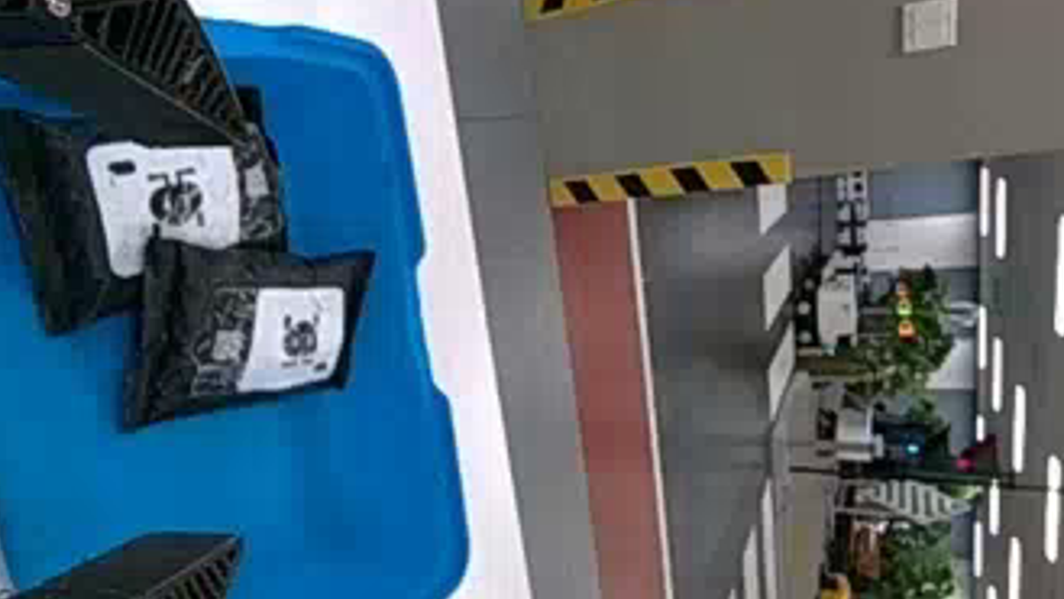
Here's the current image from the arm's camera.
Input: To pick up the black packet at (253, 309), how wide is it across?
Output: roughly 7.8 cm
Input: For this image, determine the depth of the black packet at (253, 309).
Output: roughly 34.4 cm
